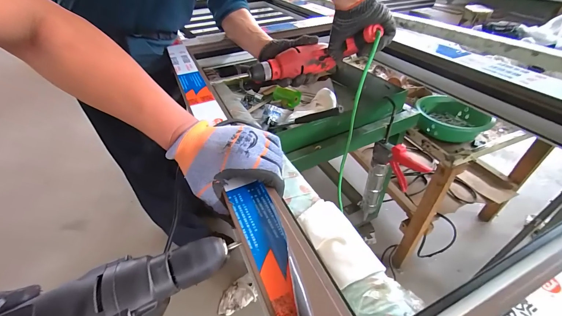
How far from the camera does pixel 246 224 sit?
0.260m

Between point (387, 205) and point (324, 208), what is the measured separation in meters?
1.150

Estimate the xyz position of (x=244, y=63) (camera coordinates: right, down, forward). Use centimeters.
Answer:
(-11.0, -28.2, 77.3)

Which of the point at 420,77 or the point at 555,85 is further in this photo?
the point at 420,77

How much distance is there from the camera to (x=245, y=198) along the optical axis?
28.6cm

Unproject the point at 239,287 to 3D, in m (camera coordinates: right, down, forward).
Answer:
(-0.175, 0.540, 1.077)

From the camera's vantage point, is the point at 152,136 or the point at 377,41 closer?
the point at 152,136

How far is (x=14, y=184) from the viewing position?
201.4 centimetres

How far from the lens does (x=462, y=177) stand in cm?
115.7

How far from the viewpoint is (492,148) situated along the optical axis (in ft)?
2.566

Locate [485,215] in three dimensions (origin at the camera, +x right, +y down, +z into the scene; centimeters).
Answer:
(103.3, 28.8, 130.4)

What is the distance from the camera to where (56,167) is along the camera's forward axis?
6.993 feet

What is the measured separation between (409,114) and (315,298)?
0.695 meters

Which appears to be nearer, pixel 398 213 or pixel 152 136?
pixel 152 136

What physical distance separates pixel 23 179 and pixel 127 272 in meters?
2.623

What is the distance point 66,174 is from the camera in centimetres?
213.7

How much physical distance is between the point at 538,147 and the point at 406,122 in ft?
2.186

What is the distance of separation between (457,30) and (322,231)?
3.396 feet

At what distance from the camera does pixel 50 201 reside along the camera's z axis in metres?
2.060

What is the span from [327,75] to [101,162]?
2131 mm

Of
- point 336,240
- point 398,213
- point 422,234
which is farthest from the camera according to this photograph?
point 398,213

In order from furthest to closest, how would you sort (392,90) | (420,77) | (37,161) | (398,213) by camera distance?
(37,161), (398,213), (392,90), (420,77)

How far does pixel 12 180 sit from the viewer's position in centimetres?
201.0
